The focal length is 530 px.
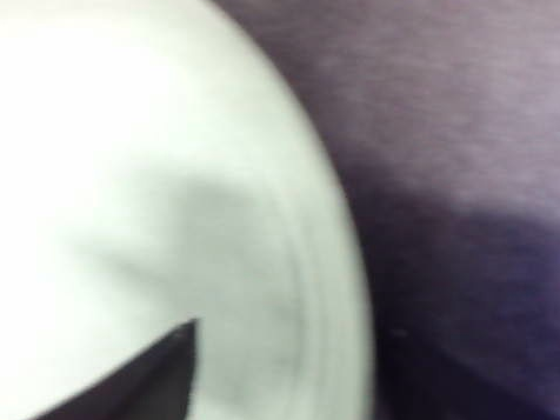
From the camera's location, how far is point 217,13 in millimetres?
133

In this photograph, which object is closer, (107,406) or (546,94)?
(107,406)

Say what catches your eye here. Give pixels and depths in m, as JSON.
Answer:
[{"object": "plate", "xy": [82, 179], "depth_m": 0.164}]

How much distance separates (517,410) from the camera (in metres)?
0.083

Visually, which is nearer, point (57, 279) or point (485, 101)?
point (485, 101)

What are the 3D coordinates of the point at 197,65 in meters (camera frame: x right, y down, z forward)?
(-0.021, -0.037, 0.137)

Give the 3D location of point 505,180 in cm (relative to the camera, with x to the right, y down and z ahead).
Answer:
(4.9, -0.6, 11.6)

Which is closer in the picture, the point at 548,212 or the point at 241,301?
the point at 548,212

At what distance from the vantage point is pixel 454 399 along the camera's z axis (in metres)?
0.088

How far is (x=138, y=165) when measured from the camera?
152 millimetres

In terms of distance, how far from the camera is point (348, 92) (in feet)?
0.431

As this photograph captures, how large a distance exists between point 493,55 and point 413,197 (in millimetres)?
35

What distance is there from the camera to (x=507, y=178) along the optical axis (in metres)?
0.116

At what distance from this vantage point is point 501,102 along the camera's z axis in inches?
4.55

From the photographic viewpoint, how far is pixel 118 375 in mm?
95

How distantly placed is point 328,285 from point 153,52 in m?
0.077

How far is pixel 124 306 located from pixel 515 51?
0.124m

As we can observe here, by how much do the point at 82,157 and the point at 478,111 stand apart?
113 millimetres
